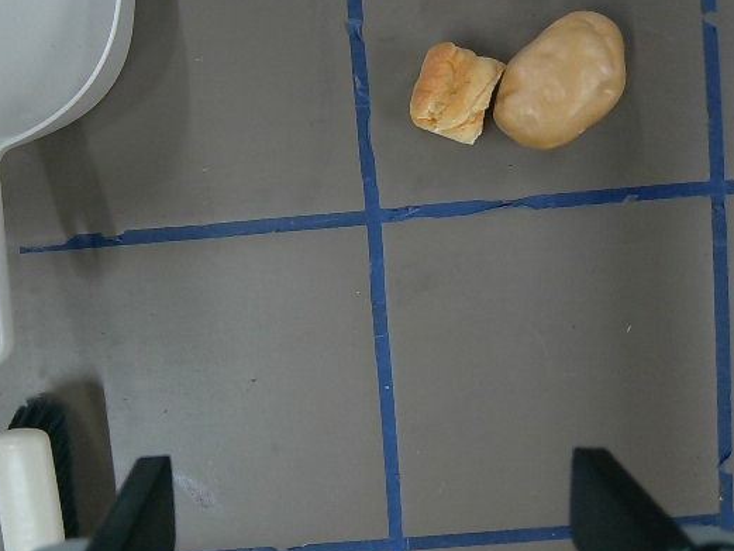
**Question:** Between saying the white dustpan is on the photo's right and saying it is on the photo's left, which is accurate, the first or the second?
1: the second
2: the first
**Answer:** 1

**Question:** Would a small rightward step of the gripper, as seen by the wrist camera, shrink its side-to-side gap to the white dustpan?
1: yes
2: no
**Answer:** 2

